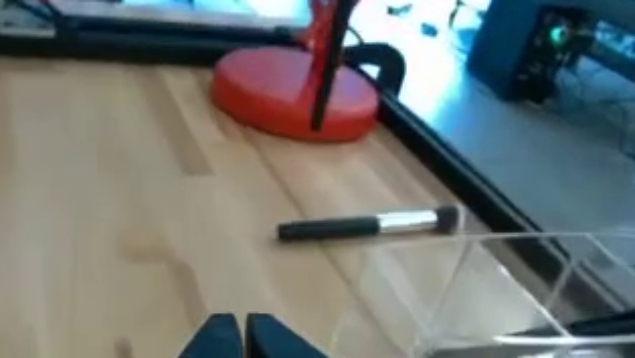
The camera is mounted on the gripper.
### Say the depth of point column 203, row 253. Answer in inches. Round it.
15 in

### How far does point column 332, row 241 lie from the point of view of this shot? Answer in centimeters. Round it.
43 cm

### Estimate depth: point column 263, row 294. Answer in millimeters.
362 mm

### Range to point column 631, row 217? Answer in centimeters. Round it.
267 cm

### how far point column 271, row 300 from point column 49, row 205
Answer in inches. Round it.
6 in

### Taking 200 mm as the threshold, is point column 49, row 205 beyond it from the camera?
Yes

